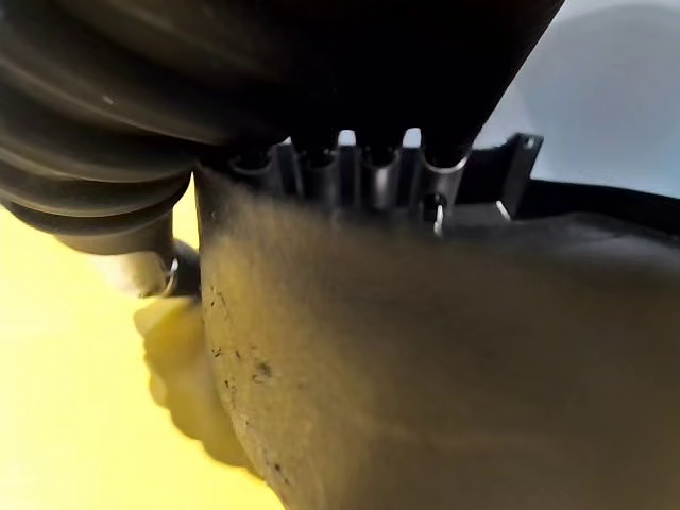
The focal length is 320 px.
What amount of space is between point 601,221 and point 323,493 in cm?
9.8

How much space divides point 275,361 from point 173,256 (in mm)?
88

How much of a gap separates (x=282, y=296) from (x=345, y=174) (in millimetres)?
74

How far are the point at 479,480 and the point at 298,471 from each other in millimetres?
43

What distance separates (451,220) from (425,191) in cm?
1.5

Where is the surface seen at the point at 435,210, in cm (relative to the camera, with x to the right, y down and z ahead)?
(3.3, -1.8, 10.3)

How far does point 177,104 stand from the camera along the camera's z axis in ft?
0.211

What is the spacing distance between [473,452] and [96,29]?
3.91 inches

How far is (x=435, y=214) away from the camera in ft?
0.337

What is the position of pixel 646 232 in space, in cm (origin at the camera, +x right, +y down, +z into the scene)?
(6.9, -0.8, 7.0)

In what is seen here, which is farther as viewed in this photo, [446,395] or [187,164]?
[187,164]

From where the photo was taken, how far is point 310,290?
5.6 centimetres

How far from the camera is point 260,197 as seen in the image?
0.197ft

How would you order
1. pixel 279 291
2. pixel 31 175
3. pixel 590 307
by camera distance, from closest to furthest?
pixel 590 307, pixel 279 291, pixel 31 175

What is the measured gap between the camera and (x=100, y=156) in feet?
0.245

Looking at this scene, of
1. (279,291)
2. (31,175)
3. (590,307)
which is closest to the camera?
(590,307)

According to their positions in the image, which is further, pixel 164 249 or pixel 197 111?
pixel 164 249

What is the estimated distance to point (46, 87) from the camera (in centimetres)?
6.8

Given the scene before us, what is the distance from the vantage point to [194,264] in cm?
14.8

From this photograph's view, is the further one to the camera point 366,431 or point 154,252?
point 154,252

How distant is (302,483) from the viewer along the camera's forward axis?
0.071 m

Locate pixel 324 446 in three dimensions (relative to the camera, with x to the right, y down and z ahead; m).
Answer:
(-0.001, 0.035, 0.062)

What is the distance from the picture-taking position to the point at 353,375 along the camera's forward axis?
5.3 cm
